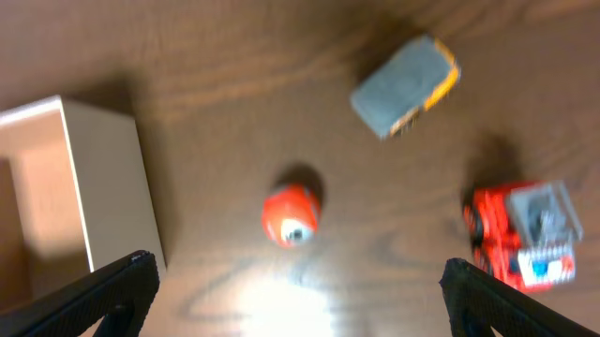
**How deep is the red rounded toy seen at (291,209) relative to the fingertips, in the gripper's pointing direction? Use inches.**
6.7 in

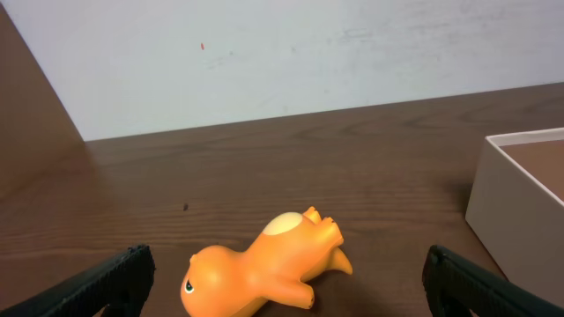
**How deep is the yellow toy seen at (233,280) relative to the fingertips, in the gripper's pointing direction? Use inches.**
3.3 in

